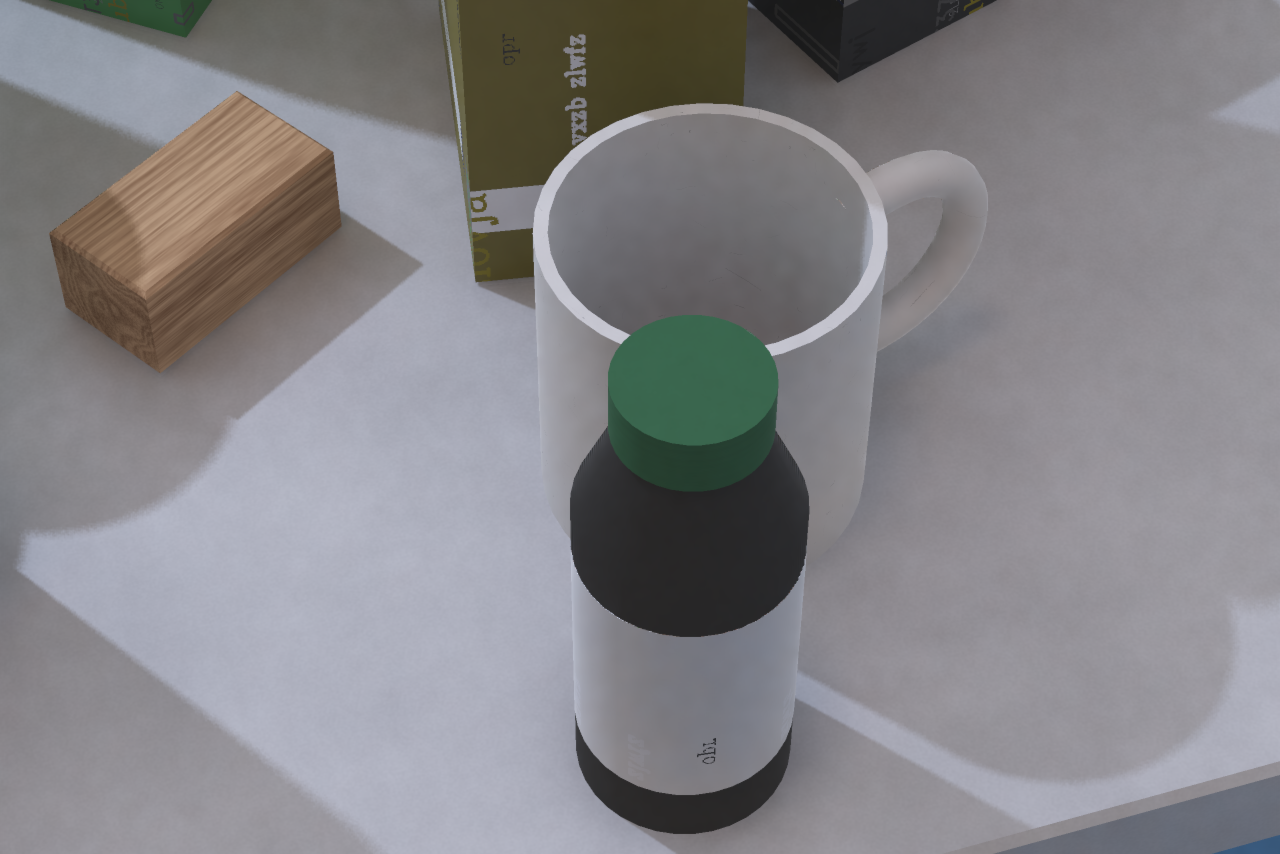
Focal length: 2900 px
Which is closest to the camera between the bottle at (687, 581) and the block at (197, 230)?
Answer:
The bottle.
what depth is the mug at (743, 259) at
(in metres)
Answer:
0.639m.
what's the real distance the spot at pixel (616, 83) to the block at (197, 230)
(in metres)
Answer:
0.101m.
